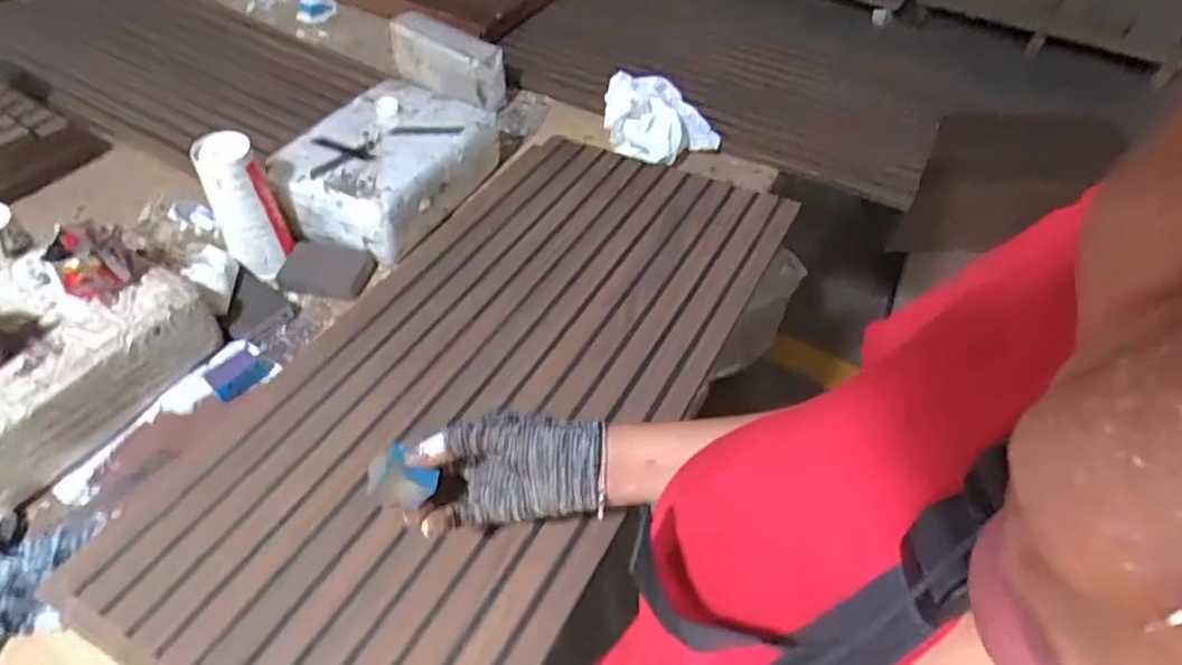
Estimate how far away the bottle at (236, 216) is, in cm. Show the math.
Opposite edges: (207, 133), (273, 282)
Real size ≈ 19.8 cm
Size in the image = √((273 - 207)² + (282 - 133)²) = 163 px
Focal length ≈ 680 px
Depth = focal length · real size / size in the image = 680 · 19.8 / 163 = 82.6 cm
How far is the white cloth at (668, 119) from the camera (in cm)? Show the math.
Opposite edges: (608, 135), (720, 136)
Real size ≈ 16.7 cm
Size in the image = √((720 - 608)² + (136 - 135)²) = 112 px
Depth = focal length · real size / size in the image = 680 · 16.7 / 112 = 101.4 cm
